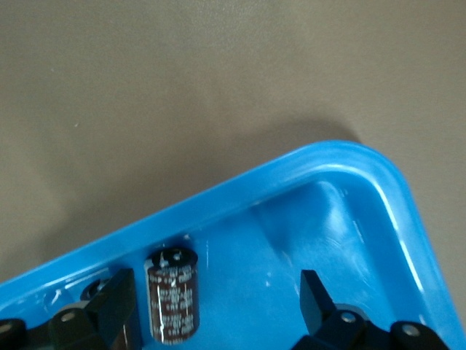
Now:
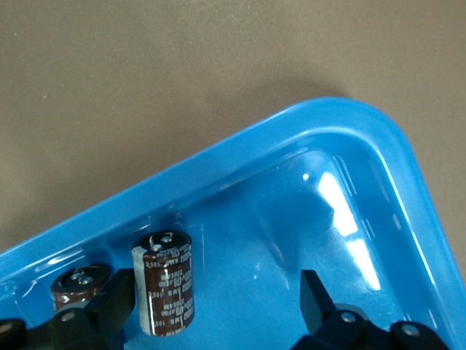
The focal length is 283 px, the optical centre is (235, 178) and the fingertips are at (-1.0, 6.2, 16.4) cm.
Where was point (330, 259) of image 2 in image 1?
[330, 266]
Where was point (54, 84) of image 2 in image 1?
[85, 114]
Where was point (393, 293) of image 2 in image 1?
[385, 294]
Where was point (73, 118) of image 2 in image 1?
[101, 144]
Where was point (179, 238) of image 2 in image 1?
[187, 255]
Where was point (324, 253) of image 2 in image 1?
[325, 259]
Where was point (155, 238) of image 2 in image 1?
[165, 254]
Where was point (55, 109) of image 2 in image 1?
[85, 136]
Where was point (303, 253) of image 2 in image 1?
[306, 261]
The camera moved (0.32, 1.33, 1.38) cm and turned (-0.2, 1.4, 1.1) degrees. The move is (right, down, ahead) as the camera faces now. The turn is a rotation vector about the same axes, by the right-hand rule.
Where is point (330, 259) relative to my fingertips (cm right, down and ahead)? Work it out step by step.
Match in image 1: (330, 266)
Lens distortion: small
Without the rotation = (330, 266) rotated by (0.2, -1.4, -1.1) degrees = (324, 262)
Parallax in x = 324 − 330 = -6 px, too small to triangulate
Depth by eye ≈ 15.3 cm
Right of the camera = (x − centre x) × depth / focal length = (330 − 235) × 15.3 / 283 = 5.1 cm
Down from the camera = (y − centre y) × depth / focal length = (259 − 178) × 15.3 / 283 = 4.4 cm
From the fingertips = (right, down, depth) − fingertips = (5.1, 4.4, 15.3) − (-1.0, 6.2, 16.4) = (6.1, -1.8, -1.1) cm
Between the fingers? no
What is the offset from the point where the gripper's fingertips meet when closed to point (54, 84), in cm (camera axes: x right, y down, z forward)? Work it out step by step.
Match in image 1: (85, 114)
Lens distortion: small
Without the rotation = (85, 114) rotated by (0.2, -1.4, -1.1) degrees = (75, 115)
Parallax in y = 115 − 84 = 31 px
Pixels from centre = 115 − 178 = -63 px
Depth = (focal length × move down − pixels from centre × move ahead) / parallax = (283 × 1.33 − (-63) × 1.38) / 31 = (376.39 − (-86.94)) / 31 = 463.33 / 31 = 14.9 cm
Right of the camera = (x − centre x) × depth / focal length = (54 − 235) × 14.9 / 283 = -9.5 cm
Down from the camera = (y − centre y) × depth / focal length = (84 − 178) × 14.9 / 283 = -4.9 cm
From the fingertips = (right, down, depth) − fingertips = (-9.5, -4.9, 14.9) − (-1.0, 6.2, 16.4) = (-8.5, -11.1, -1.5) cm
Between the fingers? no
